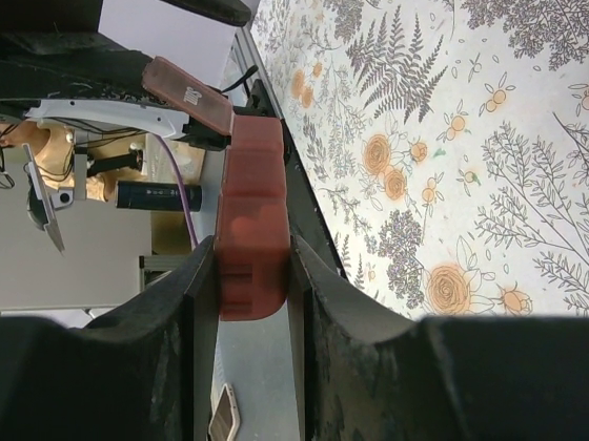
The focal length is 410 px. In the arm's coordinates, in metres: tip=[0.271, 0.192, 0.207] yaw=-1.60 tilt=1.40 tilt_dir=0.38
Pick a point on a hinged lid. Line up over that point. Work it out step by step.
Hinged lid: at (184, 96)
Spot straight below the gripper: (587, 262)
Offset right in the image ≈ -0.012 m
Offset up in the image ≈ 0.062 m
Image right, in the arm's axes = (cos(yaw), sin(yaw)) = (cos(-1.60), sin(-1.60)) = (-0.029, -1.000)
Image up, in the arm's axes = (-sin(yaw), cos(yaw)) = (1.000, -0.029)
Move = offset right × image right + offset up × image up = -0.012 × (-0.029, -1.000) + 0.062 × (1.000, -0.029) = (0.062, 0.010) m
New position = tip + move = (0.271, 0.192) + (0.062, 0.010) = (0.333, 0.202) m
Distance to move = √(0.062² + 0.010²) = 0.063 m
Lined up before the move (within 0.02 m)? 0.063 ≥ 0.02, so no
